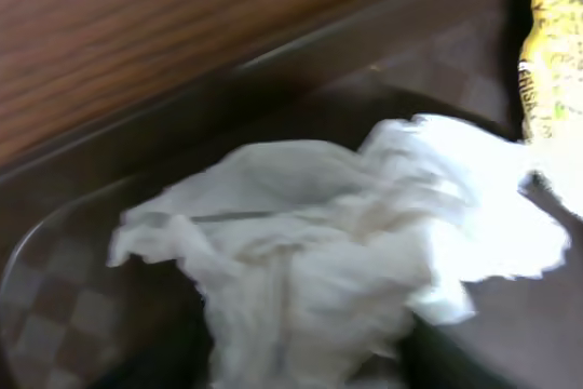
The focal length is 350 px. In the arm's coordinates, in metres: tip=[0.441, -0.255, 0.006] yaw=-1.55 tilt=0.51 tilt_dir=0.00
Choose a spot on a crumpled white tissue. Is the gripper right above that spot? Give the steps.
Crumpled white tissue: pixel (337, 238)
Where the gripper would land: (291, 318)
Gap right in the image ≈ 0.010 m
Gap up in the image ≈ 0.023 m
Image right, in the arm's axes = (cos(yaw), sin(yaw)) = (cos(-1.55), sin(-1.55)) = (0.021, -1.000)
Image up, in the arm's axes = (-sin(yaw), cos(yaw)) = (1.000, 0.021)
Move = gap right * image right + gap up * image up = 0.010 * (0.021, -1.000) + 0.023 * (1.000, 0.021) = (0.023, -0.010) m
New position = tip + move = (0.441, -0.255) + (0.023, -0.010) = (0.464, -0.265) m
Length of the move = sqrt(0.023^2 + (-0.010)^2) = 0.025 m
Lined up (within 0.02 m)? 0.025 >= 0.02, so no
